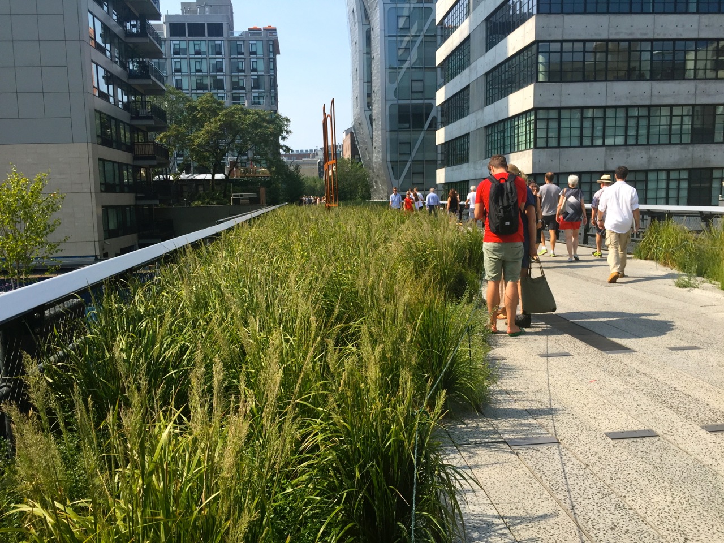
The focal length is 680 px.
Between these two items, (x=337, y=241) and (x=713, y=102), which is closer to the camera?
(x=337, y=241)

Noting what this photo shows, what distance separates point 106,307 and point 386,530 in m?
2.33

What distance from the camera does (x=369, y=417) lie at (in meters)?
3.11

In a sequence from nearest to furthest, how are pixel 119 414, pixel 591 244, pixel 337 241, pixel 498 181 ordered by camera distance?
pixel 119 414 → pixel 498 181 → pixel 337 241 → pixel 591 244

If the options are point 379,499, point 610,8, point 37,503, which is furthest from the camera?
point 610,8

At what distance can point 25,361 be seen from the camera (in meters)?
2.76

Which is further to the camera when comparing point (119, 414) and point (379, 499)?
point (119, 414)

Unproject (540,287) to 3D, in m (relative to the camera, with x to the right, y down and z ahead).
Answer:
(2.11, 0.18, 8.09)

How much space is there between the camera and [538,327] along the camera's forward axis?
8250mm

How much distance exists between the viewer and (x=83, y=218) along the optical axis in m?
44.8

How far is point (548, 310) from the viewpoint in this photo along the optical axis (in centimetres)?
813

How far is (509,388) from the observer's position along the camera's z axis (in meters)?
5.70

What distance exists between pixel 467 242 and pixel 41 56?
4083 cm

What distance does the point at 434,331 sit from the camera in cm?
543

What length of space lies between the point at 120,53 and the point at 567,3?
3434 cm

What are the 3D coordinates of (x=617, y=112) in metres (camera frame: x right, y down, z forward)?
(15.00, -9.33, 40.06)

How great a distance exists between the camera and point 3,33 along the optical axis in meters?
42.4

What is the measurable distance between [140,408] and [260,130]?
68.6 meters

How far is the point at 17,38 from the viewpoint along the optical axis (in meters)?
42.5

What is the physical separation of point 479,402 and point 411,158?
2870 inches

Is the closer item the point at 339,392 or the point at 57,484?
the point at 57,484

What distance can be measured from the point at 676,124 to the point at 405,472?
43.1m

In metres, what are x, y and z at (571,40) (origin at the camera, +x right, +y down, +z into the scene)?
(11.91, -13.13, 38.84)
